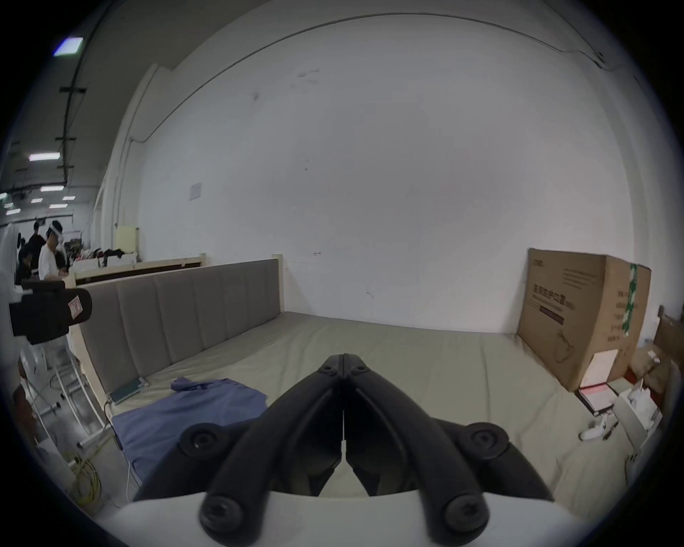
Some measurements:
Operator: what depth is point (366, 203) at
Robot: Somewhere near 1065 millimeters.
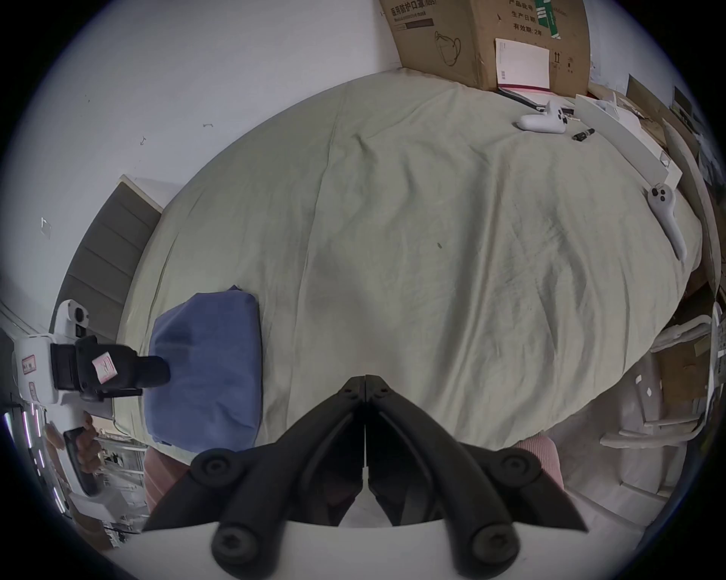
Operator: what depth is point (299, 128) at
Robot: Somewhere near 443 millimeters.
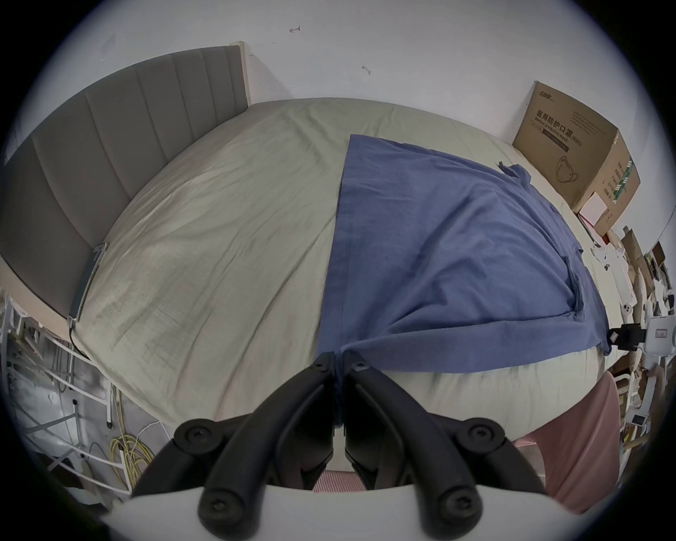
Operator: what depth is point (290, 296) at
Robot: Somewhere near 178 millimeters.
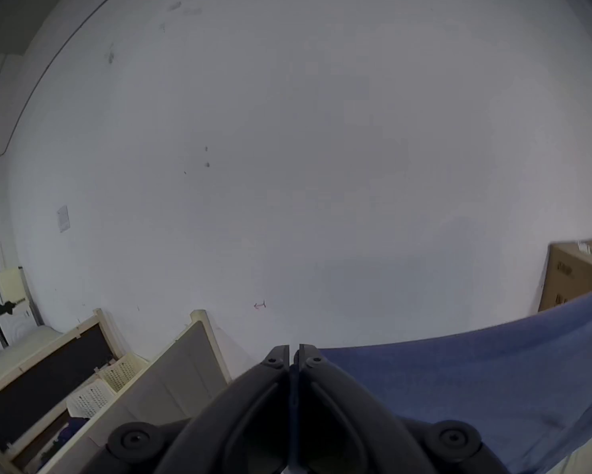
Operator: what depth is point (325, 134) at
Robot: Somewhere near 655 millimeters.
